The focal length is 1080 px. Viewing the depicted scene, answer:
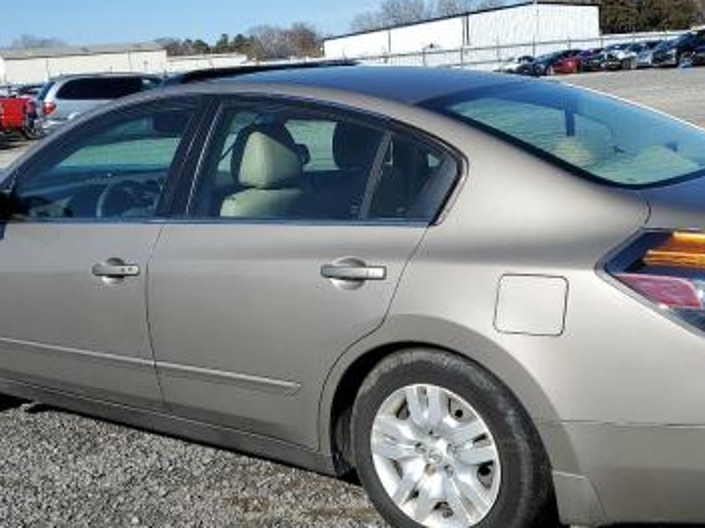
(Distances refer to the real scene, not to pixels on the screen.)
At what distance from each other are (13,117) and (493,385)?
27.1m

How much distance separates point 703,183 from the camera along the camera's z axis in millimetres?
3406

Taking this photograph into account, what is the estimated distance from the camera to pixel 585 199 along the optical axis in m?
3.17

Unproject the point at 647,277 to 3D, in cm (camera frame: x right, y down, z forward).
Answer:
(82, 4, 297)

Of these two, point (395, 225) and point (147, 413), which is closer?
point (395, 225)

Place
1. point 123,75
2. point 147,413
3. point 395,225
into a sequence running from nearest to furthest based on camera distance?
point 395,225 < point 147,413 < point 123,75

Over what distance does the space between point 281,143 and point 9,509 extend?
1.75 meters

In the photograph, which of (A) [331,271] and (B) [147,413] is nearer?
(A) [331,271]

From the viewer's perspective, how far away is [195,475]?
4.32 meters

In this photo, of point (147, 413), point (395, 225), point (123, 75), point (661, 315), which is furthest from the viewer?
point (123, 75)

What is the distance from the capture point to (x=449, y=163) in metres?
3.43

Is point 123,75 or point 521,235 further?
point 123,75

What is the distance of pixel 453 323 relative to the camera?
321 cm

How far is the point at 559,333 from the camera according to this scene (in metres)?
3.05

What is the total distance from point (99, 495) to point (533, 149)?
2155 mm

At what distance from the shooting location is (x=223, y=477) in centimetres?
429

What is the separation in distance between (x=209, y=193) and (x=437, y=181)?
0.97 m

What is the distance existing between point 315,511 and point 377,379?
735mm

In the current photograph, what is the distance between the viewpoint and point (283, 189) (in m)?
3.88

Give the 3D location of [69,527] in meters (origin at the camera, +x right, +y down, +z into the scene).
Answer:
(-1.04, 0.96, 3.93)

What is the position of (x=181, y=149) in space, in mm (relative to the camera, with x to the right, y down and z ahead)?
(-650, -437, 4129)

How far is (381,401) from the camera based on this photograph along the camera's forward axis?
3472 mm

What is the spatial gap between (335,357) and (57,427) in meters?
2.04
